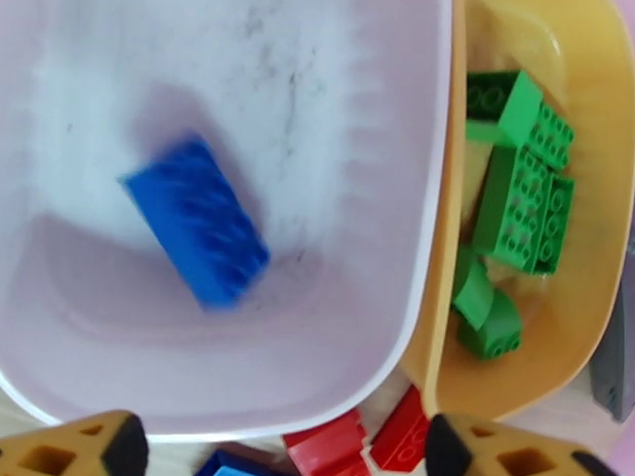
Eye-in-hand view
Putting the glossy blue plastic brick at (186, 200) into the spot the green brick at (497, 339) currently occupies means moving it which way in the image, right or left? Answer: Right.
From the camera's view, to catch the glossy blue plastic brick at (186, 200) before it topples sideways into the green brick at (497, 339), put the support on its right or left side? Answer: Right.
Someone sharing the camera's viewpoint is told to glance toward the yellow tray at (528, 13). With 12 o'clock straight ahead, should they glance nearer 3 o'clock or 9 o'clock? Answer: 3 o'clock.
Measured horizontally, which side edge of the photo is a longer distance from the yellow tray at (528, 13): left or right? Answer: Left.
